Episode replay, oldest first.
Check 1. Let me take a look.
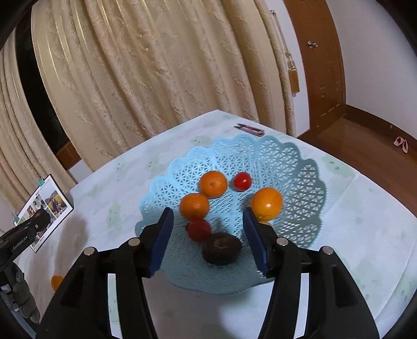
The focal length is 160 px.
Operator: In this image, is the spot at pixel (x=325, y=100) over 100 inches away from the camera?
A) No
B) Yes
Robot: A) No
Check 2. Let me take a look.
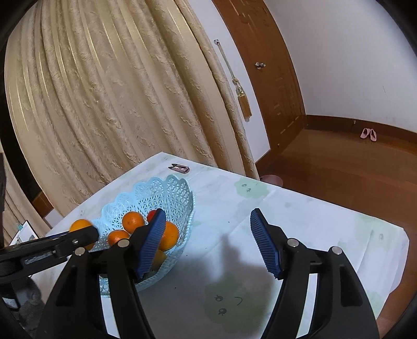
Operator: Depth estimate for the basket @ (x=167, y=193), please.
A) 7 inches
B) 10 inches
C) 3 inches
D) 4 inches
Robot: B) 10 inches
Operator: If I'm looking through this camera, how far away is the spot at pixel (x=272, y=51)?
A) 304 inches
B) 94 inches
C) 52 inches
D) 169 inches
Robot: C) 52 inches
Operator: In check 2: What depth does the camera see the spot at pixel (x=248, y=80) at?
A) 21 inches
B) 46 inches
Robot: B) 46 inches
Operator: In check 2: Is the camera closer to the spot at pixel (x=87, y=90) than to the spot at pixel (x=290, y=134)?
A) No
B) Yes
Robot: B) Yes
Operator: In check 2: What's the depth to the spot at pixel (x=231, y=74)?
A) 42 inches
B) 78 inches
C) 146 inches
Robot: A) 42 inches
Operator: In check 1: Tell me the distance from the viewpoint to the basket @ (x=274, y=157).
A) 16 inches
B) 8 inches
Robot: B) 8 inches
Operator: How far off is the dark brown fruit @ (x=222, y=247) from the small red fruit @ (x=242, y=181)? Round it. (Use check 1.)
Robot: 4 inches
